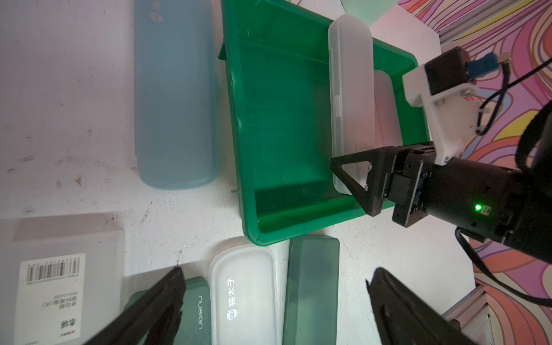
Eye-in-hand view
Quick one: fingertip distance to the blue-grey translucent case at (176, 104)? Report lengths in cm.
about 18.0 cm

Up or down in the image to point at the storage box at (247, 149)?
up

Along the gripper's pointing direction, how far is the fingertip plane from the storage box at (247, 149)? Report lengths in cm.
about 10.6 cm

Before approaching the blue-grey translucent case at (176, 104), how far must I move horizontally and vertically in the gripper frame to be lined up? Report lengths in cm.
left 10.1 cm, then up 5.5 cm

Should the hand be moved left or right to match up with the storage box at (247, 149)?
left

